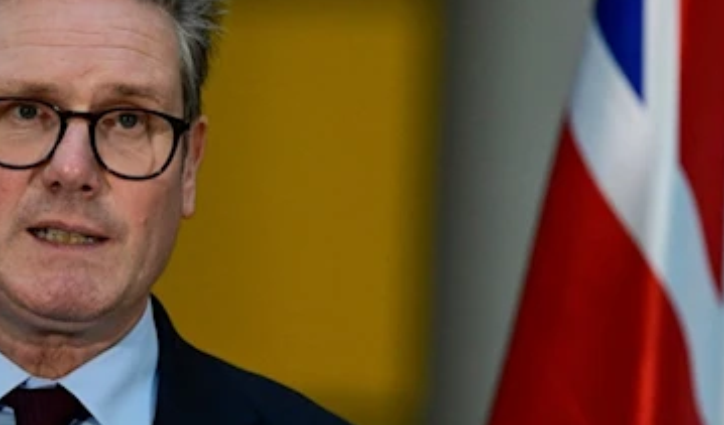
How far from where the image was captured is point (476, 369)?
7849mm

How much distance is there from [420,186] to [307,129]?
0.74 feet

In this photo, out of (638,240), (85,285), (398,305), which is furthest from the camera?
(398,305)

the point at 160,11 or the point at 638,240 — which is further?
the point at 638,240

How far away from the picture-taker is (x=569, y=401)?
17.7 feet

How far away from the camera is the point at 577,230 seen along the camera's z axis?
5.47 metres

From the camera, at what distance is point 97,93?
4267 mm

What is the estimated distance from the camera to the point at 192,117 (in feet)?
14.6

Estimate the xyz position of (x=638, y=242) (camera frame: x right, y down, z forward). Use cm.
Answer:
(32, 4, 542)

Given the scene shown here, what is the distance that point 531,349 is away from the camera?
5.45m

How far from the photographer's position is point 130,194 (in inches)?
168

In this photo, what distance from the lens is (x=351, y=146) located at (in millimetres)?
8101

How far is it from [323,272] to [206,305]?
8.4 inches

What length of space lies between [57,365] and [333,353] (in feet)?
12.2

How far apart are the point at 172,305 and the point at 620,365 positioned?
2788 millimetres

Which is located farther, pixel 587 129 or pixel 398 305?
pixel 398 305

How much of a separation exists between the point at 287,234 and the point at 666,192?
9.20 ft

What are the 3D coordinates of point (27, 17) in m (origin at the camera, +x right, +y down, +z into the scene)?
(-0.31, -0.18, 4.29)

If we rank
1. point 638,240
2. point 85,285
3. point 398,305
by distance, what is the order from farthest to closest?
point 398,305 > point 638,240 > point 85,285

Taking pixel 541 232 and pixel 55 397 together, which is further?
pixel 541 232

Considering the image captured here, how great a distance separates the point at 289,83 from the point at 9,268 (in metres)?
3.89

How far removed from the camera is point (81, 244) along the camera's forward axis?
4.24 meters

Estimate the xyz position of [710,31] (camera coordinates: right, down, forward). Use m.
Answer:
(0.41, -0.21, 5.43)
